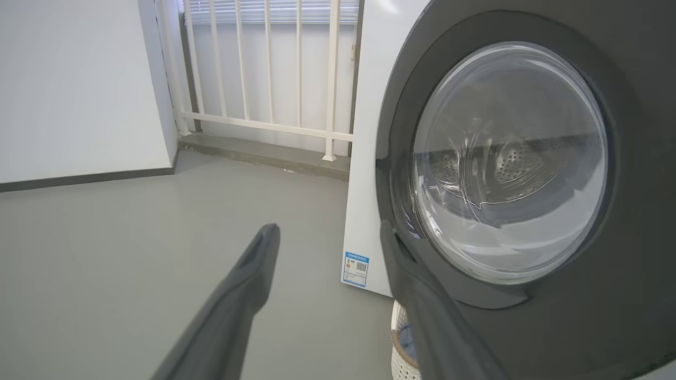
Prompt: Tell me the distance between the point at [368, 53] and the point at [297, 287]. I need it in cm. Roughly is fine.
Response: Around 60cm, point to point.

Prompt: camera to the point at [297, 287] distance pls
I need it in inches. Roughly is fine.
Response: The depth is 28in.

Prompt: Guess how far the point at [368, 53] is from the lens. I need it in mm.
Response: Close to 447mm.

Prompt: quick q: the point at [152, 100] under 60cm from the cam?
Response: no

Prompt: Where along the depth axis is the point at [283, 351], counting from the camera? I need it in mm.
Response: About 550mm from the camera.

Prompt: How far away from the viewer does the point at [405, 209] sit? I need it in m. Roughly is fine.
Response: It's roughly 0.53m from the lens.

